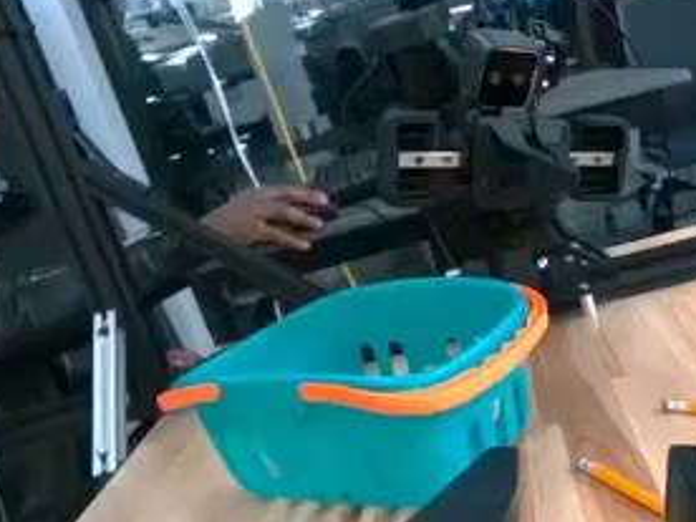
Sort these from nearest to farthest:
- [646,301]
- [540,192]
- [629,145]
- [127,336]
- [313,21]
[540,192], [629,145], [646,301], [127,336], [313,21]

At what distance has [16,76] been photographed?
2.490 feet

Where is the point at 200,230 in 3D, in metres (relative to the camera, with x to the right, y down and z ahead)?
(-0.126, -0.025, 0.782)

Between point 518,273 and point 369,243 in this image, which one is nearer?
point 518,273

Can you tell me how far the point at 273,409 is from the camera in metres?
0.489

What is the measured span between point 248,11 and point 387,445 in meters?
3.318

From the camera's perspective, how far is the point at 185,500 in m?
0.618

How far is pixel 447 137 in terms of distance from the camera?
0.550 metres

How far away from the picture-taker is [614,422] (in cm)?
51.2

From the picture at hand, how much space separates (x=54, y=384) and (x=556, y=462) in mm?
602

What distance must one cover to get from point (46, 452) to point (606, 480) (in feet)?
2.026

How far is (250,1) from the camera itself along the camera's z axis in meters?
3.556

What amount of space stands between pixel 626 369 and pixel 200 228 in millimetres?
404

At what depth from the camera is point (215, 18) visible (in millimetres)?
3587

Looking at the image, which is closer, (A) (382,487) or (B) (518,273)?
(A) (382,487)

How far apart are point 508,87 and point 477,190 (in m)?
0.081

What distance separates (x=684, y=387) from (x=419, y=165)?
236 millimetres

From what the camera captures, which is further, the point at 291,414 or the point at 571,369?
the point at 571,369

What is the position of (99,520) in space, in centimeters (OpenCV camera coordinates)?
(-17.9, 19.2, 63.3)

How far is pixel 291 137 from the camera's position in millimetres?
3632

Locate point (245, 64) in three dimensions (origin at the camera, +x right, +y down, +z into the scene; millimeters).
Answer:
(-390, -799, 3606)

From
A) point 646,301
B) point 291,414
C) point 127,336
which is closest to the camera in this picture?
point 291,414

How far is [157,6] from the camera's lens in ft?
11.819
